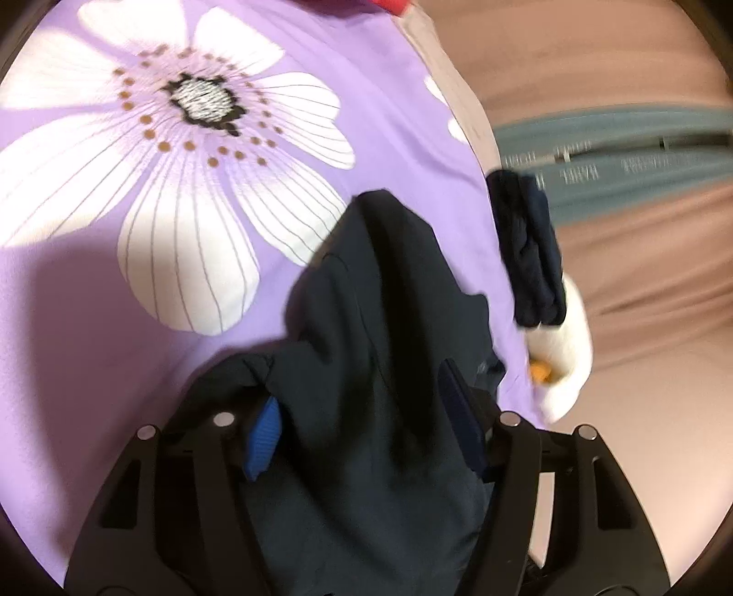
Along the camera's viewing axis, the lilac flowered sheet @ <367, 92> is 26 centimeters out.
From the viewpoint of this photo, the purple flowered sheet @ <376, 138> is 27 centimeters away.
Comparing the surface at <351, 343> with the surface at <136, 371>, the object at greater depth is the surface at <351, 343>.
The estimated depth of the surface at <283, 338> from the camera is 13 centimeters.
